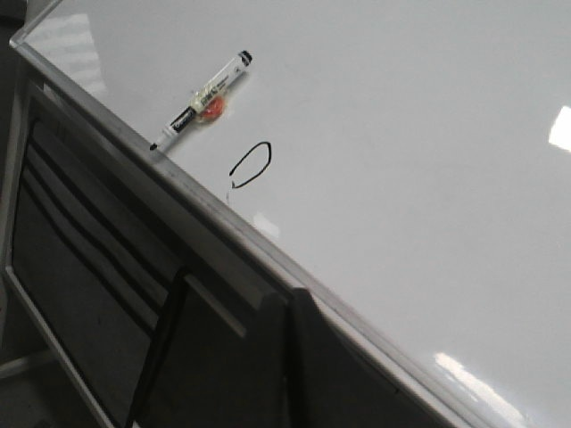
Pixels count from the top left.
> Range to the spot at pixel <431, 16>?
40.6 centimeters
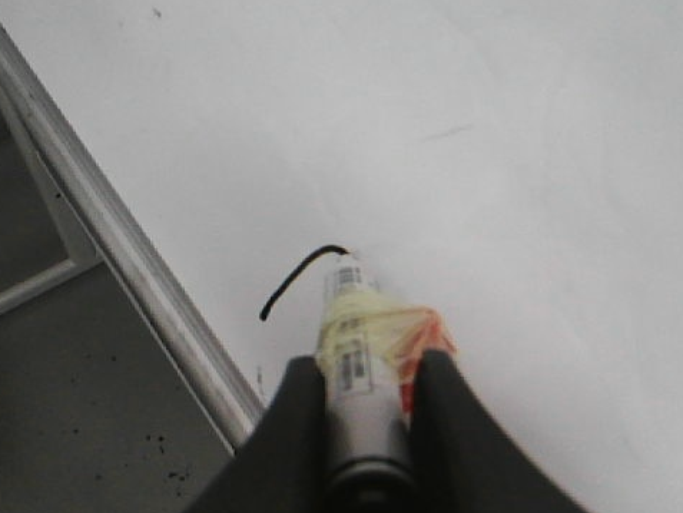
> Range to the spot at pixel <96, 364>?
115.7 centimeters
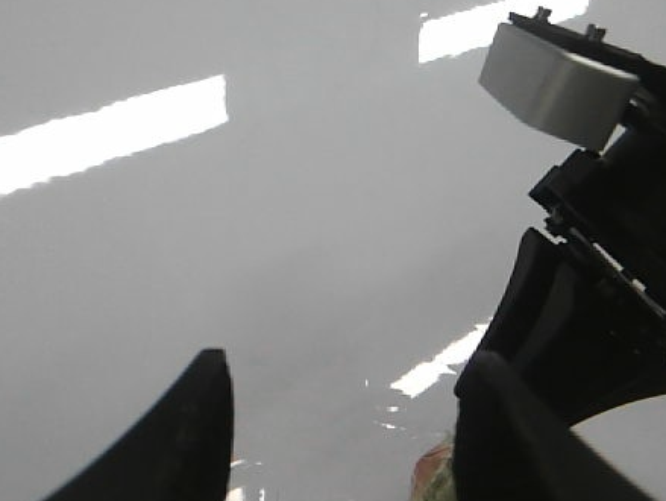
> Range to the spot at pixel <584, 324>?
24.5 centimeters
